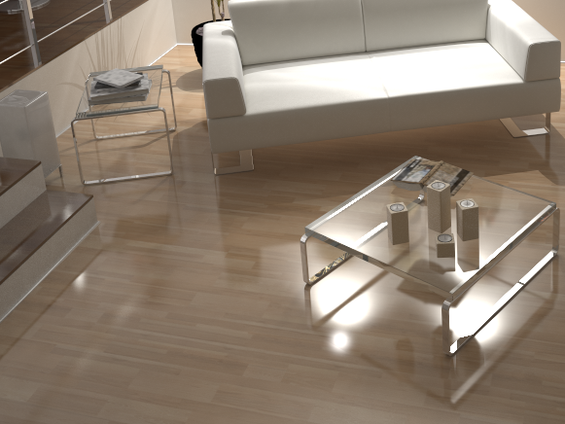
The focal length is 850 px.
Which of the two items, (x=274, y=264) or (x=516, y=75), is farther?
(x=516, y=75)

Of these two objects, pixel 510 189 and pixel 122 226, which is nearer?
pixel 510 189

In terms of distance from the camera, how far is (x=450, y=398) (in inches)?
117

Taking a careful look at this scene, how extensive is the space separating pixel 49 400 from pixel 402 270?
128 cm

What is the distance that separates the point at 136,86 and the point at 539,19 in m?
2.57

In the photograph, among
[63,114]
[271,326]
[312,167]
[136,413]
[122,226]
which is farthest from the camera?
[63,114]

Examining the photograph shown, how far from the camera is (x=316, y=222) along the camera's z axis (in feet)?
11.4

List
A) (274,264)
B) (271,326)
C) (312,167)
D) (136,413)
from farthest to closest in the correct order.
(312,167) → (274,264) → (271,326) → (136,413)

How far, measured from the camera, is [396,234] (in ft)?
10.7

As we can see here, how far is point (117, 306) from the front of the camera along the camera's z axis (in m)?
3.57

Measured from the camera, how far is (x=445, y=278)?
3084mm

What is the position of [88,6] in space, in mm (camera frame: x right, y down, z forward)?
(-1309, -1365, 5657)

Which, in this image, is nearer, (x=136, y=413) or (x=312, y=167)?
(x=136, y=413)

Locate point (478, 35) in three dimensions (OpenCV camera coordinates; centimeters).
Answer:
(110, -97, 464)

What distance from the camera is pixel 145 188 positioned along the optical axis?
4.37 metres

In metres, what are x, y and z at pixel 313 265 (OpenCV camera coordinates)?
(0.13, 0.21, 3.67)

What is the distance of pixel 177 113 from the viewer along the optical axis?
5.12 meters

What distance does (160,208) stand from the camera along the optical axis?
4.18 metres

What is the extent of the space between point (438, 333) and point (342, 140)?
162 centimetres

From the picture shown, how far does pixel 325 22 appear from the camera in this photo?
4551 millimetres

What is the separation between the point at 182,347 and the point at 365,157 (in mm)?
1562

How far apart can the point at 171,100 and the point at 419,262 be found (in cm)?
214

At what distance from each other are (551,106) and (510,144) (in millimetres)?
306
